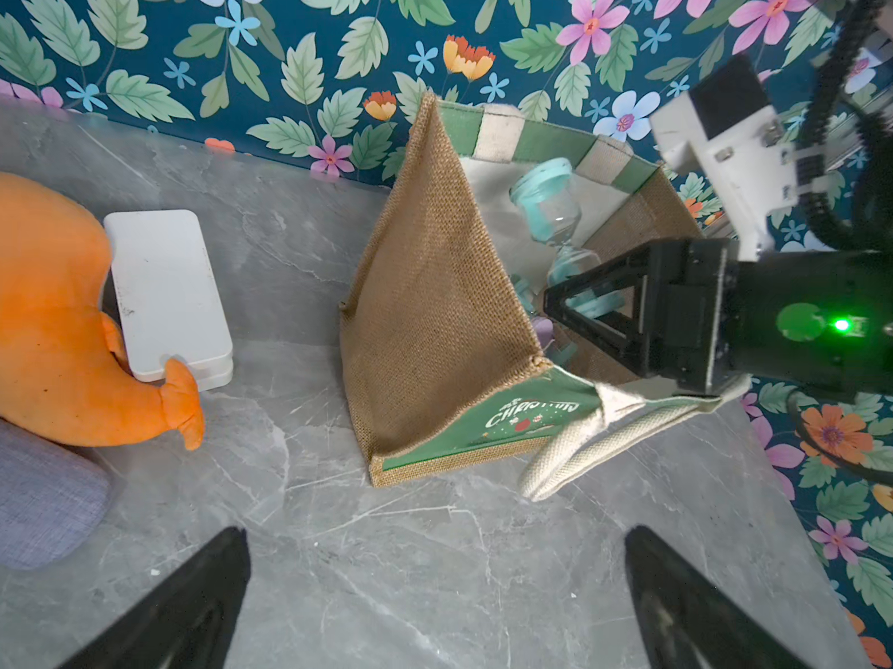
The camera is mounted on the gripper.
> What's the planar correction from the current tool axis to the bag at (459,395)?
right: 0.4 inches and down: 1.8 inches
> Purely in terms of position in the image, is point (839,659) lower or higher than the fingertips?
lower
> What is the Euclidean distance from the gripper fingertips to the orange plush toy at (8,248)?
about 12.6 inches
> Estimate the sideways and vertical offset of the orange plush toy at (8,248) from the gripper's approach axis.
left: 10.6 inches and up: 0.9 inches
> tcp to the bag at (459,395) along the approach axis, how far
about 4.7 inches
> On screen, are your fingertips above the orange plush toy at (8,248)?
no
